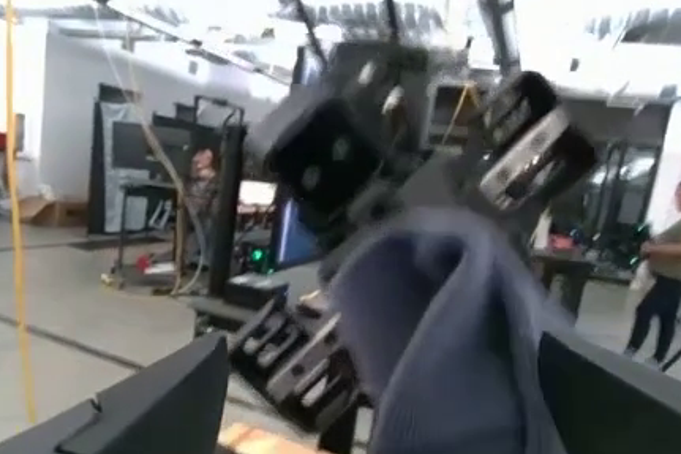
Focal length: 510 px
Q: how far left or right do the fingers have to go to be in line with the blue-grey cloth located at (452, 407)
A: Right 1.6cm.
